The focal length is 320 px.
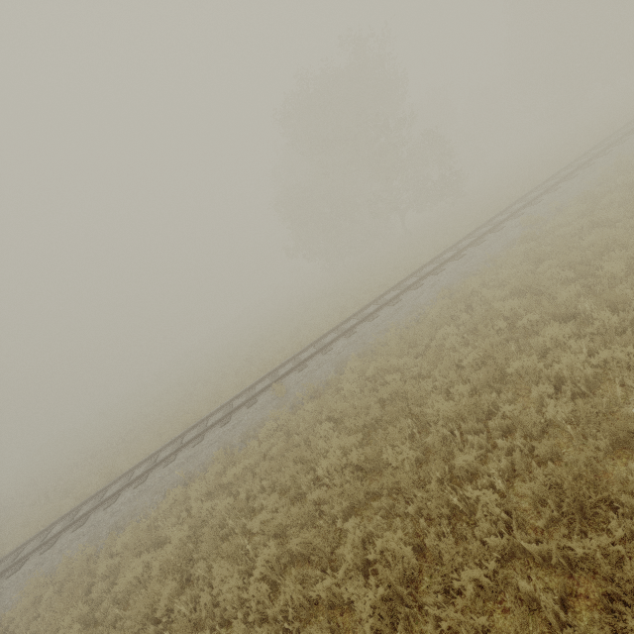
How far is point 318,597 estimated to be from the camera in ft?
16.2

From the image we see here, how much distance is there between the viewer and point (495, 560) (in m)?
3.90

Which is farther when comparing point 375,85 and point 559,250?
point 375,85

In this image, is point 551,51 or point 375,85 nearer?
point 375,85

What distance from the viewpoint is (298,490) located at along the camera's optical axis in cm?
711

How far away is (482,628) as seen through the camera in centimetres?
341

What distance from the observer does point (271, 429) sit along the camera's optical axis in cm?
1022

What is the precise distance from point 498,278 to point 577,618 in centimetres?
1004

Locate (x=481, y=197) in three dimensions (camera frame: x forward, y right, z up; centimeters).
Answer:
(2714, 1412, 1022)

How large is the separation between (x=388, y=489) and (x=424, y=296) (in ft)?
28.9

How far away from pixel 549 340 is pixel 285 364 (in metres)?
10.5

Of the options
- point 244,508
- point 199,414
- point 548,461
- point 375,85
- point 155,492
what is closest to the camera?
point 548,461

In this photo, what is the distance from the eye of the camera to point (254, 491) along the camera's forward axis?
8.01 metres

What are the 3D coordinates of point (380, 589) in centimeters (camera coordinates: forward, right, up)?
(390, 79, -336)

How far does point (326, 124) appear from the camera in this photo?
29562 millimetres

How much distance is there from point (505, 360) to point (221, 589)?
7.59 meters

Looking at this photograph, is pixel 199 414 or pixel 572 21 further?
pixel 572 21

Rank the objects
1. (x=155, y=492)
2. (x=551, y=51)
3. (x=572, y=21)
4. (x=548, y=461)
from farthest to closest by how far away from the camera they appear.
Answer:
(x=551, y=51) > (x=572, y=21) > (x=155, y=492) > (x=548, y=461)

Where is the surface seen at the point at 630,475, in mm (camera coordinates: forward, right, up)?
(3805, 3763, -1908)

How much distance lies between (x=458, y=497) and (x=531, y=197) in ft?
55.9

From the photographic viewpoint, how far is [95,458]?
70.3 feet

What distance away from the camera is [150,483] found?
11438mm
